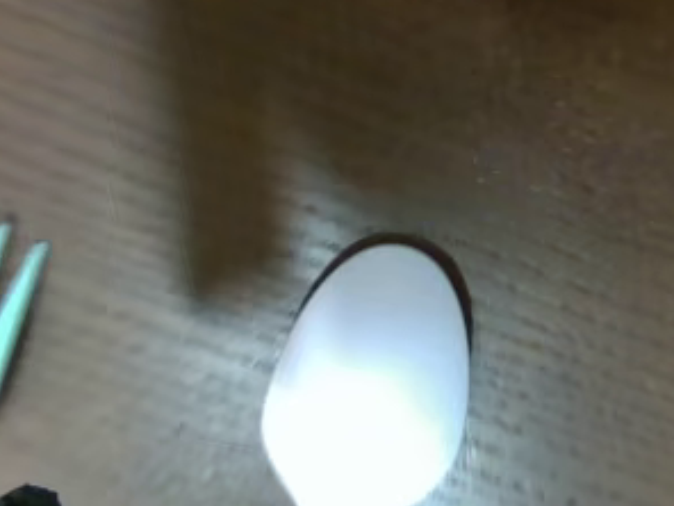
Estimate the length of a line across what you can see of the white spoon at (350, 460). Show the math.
Real size: about 3.1 cm
Edges: (269, 460), (451, 460)
Size in the image = 451 - 269 = 182 px
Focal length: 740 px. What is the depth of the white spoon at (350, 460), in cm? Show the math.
Distance from the camera = focal length * real size / size in the image = 740 * 3.1 / 182 = 12.6 cm
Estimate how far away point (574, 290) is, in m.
0.119
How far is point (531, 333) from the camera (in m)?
0.122
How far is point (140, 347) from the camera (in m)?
0.129
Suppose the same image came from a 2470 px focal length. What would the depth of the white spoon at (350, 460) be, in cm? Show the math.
Distance from the camera = focal length * real size / size in the image = 2470 * 3.1 / 182 = 42.1 cm
